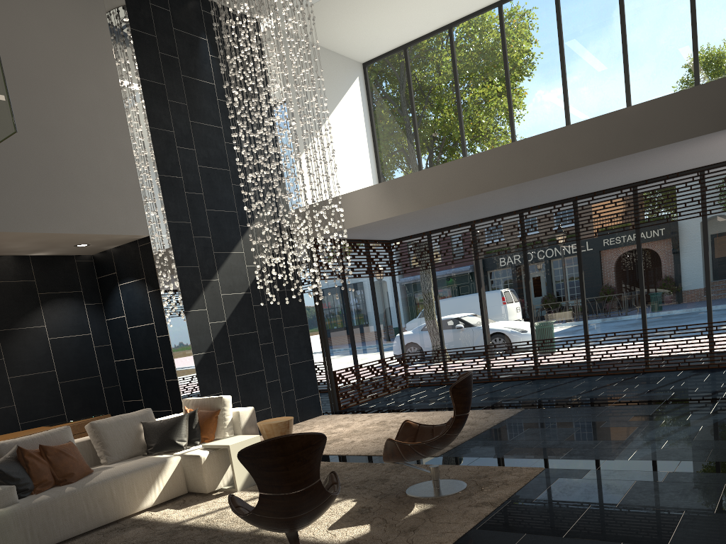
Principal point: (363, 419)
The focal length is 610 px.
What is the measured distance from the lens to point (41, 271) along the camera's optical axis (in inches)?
300

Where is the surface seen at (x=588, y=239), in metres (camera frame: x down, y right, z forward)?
(-2.78, 3.49, 9.46)

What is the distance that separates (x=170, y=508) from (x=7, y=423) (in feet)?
10.2

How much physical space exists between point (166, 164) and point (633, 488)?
21.6ft

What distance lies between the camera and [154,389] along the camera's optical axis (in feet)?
26.3

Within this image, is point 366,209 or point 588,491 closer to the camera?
point 588,491

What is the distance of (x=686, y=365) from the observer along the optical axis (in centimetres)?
902

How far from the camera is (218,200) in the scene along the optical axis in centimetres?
827

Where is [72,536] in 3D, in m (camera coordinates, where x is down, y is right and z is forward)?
(0.96, -2.37, 5.00)

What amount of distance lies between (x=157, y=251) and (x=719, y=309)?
25.2 feet

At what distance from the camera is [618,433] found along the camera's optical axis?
19.4 feet

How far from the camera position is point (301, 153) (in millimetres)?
9646

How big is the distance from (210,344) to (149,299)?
0.94m

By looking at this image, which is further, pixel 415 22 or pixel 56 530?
pixel 415 22

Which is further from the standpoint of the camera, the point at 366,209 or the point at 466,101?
the point at 466,101

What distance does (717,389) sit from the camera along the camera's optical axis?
732 cm

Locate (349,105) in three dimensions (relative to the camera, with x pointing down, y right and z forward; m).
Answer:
(-5.48, -0.24, 10.67)

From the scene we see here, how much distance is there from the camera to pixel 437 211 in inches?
348

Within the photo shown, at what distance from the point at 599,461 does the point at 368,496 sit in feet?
6.36

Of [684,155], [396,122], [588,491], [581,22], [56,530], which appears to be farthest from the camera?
[396,122]

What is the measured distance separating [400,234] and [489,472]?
668 centimetres

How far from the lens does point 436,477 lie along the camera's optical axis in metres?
4.90

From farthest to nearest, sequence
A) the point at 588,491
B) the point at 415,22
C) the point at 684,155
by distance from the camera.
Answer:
the point at 415,22 > the point at 684,155 > the point at 588,491
